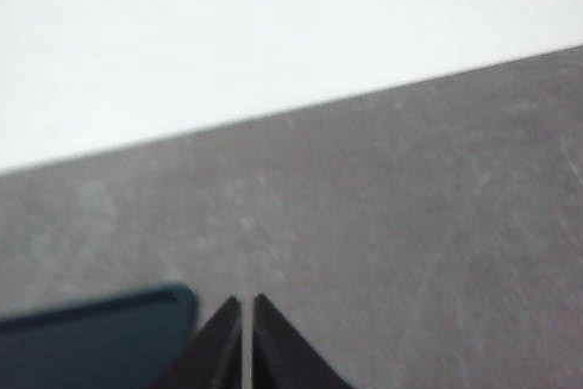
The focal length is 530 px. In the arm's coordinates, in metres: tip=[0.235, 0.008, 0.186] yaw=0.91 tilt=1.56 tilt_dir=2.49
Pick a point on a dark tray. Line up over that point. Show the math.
Dark tray: pixel (8, 377)
Going straight down, the gripper lands: below the picture
Gap right in the picture ≈ -0.212 m
Gap up in the picture ≈ 0.196 m
Picture right, in the arm's axes = (cos(yaw), sin(yaw)) = (cos(0.91), sin(0.91)) = (0.614, 0.790)
Picture up, in the arm's axes = (-sin(yaw), cos(yaw)) = (-0.790, 0.614)
Move = gap right × picture right + gap up × picture up = -0.212 × (0.614, 0.790) + 0.196 × (-0.790, 0.614) = (-0.285, -0.047) m
Target = tip + move = (0.235, 0.008) + (-0.285, -0.047) = (-0.050, -0.039) m
Length of the move = √((-0.285)² + (-0.047)²) = 0.289 m
Already lined up (within 0.02 m)? 0.289 ≥ 0.02, so no
